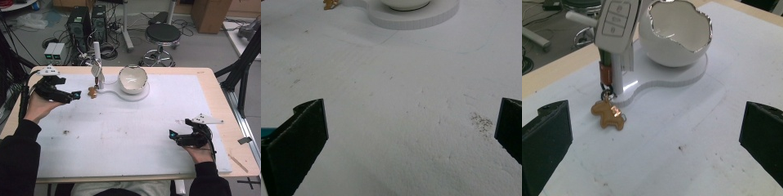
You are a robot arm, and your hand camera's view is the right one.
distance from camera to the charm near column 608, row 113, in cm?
27.1
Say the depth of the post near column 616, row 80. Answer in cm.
27.5
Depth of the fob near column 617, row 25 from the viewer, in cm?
18.3
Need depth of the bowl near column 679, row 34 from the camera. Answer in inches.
14.6
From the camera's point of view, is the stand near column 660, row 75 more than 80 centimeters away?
no
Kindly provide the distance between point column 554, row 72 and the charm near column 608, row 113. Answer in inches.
7.3
